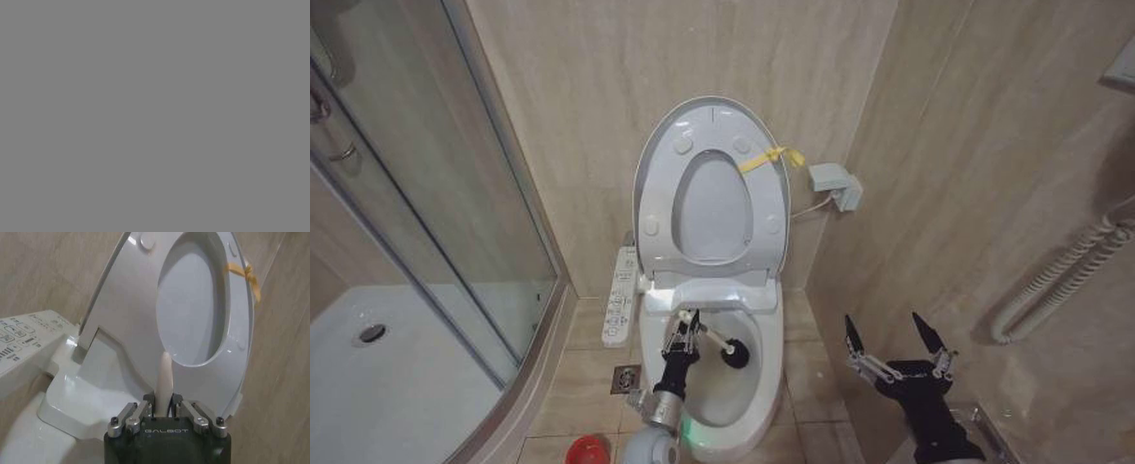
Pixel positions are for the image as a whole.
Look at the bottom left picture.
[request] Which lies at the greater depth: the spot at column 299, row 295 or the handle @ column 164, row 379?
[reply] the spot at column 299, row 295
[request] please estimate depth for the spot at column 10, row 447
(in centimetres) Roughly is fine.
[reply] 21cm
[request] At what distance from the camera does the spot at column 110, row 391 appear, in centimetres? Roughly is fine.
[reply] 35cm
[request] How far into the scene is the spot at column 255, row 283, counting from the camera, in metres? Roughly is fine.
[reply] 0.49m
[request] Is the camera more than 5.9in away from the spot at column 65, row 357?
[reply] yes
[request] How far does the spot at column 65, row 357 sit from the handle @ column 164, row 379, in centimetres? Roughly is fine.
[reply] 25cm
